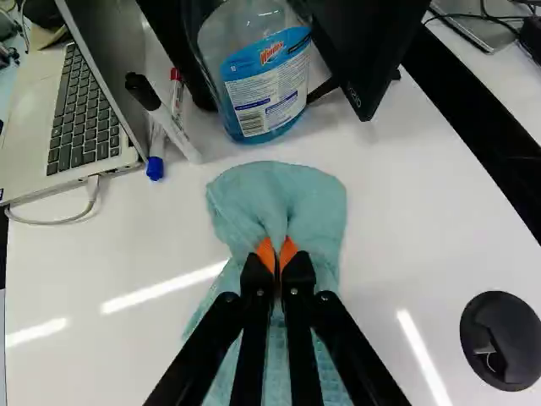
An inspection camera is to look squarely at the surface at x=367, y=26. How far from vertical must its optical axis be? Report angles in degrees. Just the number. 87
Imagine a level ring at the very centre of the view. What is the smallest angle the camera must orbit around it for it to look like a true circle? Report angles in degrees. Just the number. 22
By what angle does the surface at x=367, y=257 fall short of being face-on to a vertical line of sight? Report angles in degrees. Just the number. 0
